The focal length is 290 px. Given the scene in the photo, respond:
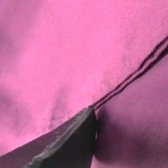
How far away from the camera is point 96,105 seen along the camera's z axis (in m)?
0.15

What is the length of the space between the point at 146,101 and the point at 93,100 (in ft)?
0.15

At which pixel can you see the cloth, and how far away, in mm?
[78,6], 179 mm

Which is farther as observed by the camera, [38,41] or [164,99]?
[38,41]

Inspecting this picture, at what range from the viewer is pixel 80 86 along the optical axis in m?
0.17

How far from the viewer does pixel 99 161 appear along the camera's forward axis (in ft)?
0.48

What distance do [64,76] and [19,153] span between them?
101 mm

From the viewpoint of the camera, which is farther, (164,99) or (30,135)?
(30,135)

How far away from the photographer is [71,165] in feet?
0.34

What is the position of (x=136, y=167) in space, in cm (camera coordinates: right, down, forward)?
(2.3, 3.7, 12.7)

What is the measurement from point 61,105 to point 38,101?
0.105 ft

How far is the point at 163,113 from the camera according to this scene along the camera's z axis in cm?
11.0

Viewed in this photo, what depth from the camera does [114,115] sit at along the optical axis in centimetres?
13.4

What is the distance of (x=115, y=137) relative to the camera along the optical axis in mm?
133

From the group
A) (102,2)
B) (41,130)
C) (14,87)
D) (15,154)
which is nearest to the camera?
(15,154)

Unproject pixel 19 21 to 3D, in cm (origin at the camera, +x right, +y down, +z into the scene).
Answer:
(-4.9, -5.0, 25.0)

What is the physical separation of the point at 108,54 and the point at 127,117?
3.9 centimetres

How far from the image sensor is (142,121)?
0.12 meters
